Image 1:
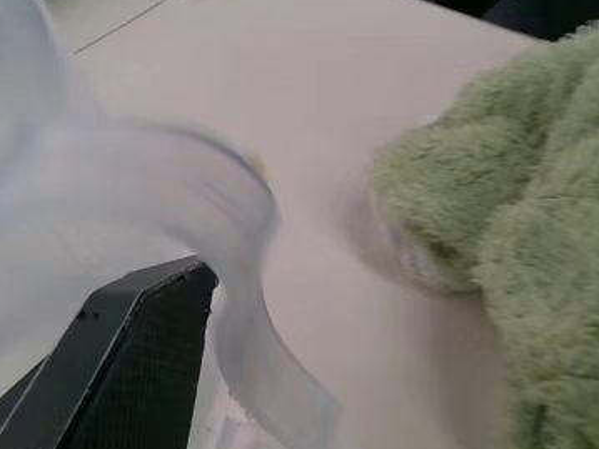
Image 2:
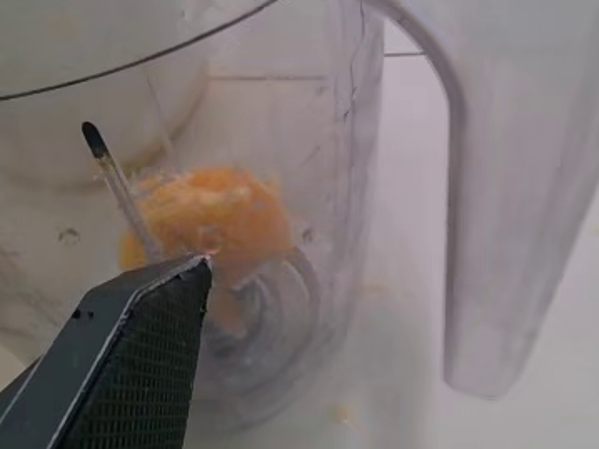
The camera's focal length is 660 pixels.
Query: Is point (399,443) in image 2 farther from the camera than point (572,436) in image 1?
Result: yes
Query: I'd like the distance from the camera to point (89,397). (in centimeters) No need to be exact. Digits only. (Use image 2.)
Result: 6
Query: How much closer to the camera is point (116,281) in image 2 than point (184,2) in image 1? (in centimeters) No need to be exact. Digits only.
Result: 22
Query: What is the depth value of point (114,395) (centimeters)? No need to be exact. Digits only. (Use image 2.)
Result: 7
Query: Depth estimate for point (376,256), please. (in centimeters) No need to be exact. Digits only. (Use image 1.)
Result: 17
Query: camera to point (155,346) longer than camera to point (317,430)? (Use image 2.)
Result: no
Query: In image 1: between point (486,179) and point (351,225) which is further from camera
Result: point (351,225)
